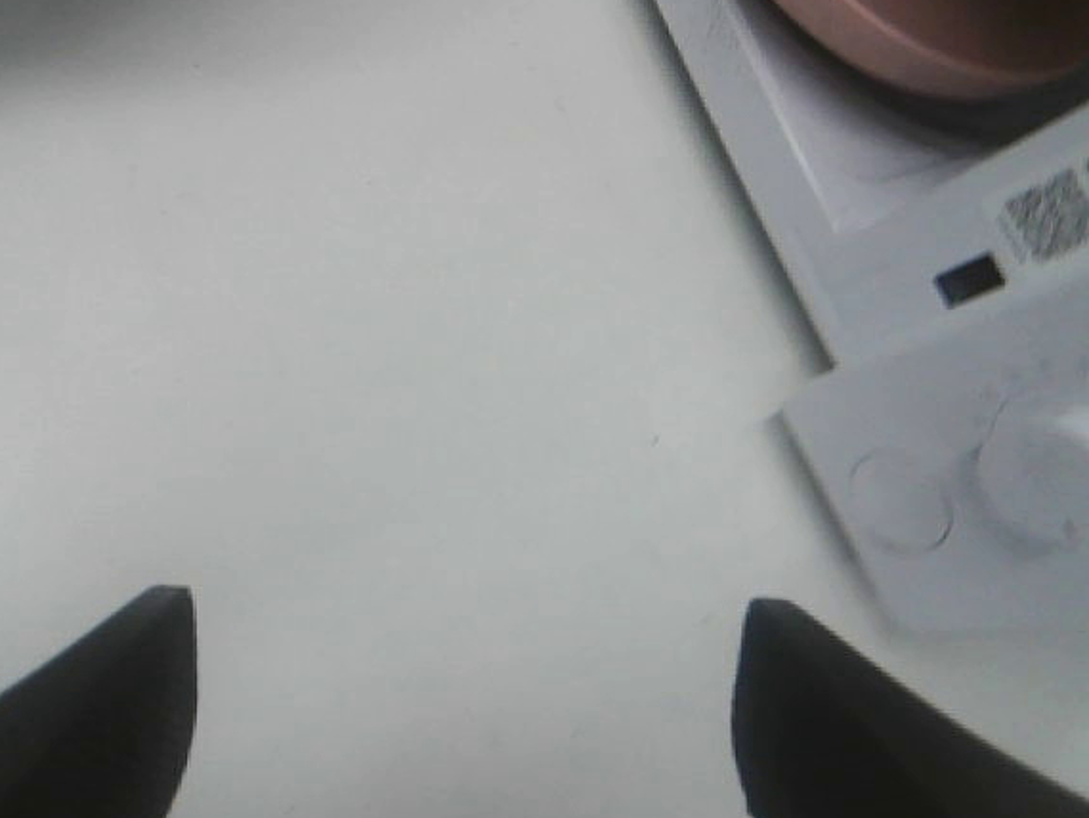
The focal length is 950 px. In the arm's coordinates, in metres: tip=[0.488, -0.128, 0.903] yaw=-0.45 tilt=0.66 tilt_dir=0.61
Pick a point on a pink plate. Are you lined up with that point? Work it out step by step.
Pink plate: at (937, 27)
Going straight down, the gripper lands at: (264, 630)
Gap right in the image: about 0.237 m
Gap up in the image: about 0.221 m
Image right, in the arm's axes = (cos(yaw), sin(yaw)) = (cos(-0.45), sin(-0.45)) = (0.900, -0.435)
Image up, in the arm's axes = (-sin(yaw), cos(yaw)) = (0.435, 0.900)
Move = gap right * image right + gap up * image up = 0.237 * (0.900, -0.435) + 0.221 * (0.435, 0.900) = (0.309, 0.096) m
Target = tip + move = (0.488, -0.128) + (0.309, 0.096) = (0.797, -0.032) m
Distance to move = sqrt(0.309^2 + 0.096^2) = 0.324 m
Lined up (within 0.02 m)? 0.324 >= 0.02, so no
